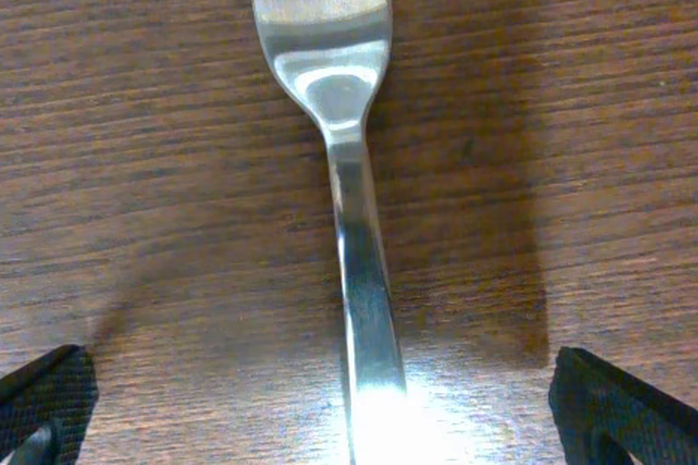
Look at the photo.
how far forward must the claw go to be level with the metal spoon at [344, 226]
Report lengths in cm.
1.0
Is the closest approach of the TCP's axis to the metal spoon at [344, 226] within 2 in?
Yep.
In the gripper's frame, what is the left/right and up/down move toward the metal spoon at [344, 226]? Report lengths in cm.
right: 0.5, then up: 2.7
